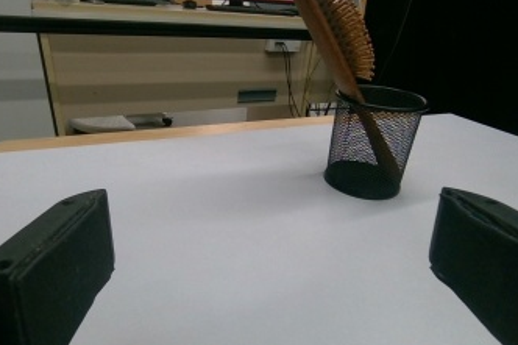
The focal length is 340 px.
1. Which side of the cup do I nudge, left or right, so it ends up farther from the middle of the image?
Left.
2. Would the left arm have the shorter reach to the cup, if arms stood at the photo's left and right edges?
No.
